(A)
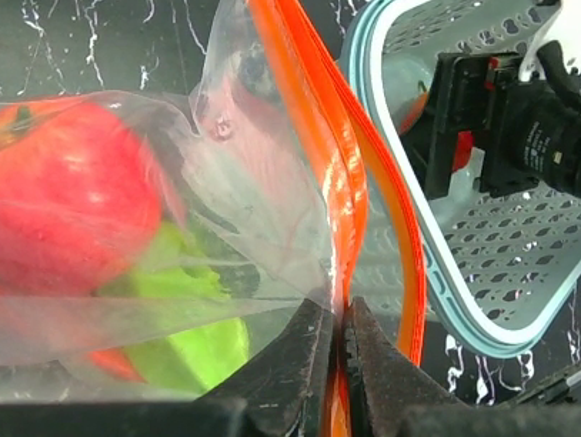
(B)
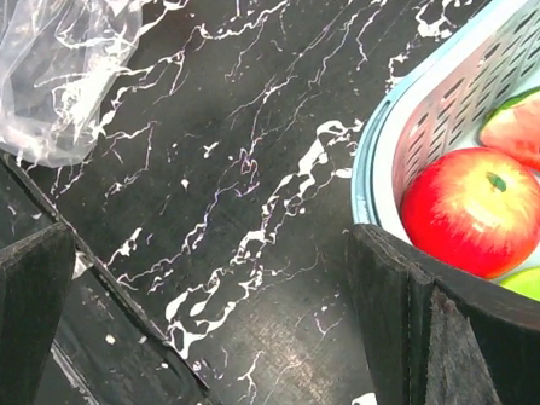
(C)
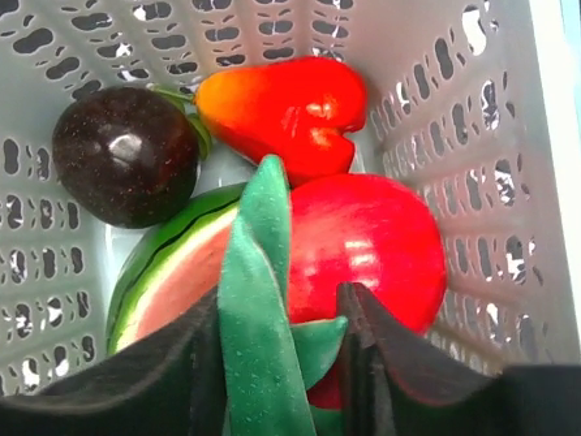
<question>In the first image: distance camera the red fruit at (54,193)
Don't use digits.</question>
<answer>Twenty-four centimetres</answer>
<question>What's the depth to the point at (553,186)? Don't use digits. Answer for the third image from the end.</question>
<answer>Thirty-four centimetres</answer>
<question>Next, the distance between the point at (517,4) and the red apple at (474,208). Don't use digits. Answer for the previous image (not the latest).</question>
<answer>Eleven centimetres</answer>
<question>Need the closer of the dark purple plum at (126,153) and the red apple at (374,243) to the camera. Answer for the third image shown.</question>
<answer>The red apple</answer>
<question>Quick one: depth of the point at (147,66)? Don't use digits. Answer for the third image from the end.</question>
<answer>Thirty-eight centimetres</answer>
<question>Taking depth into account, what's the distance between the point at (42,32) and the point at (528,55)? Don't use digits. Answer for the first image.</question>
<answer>Twenty-nine centimetres</answer>
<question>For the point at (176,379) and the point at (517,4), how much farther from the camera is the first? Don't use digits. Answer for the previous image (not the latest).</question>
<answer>Seventeen centimetres</answer>
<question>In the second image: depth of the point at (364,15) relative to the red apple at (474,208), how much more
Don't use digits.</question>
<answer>Eleven centimetres</answer>
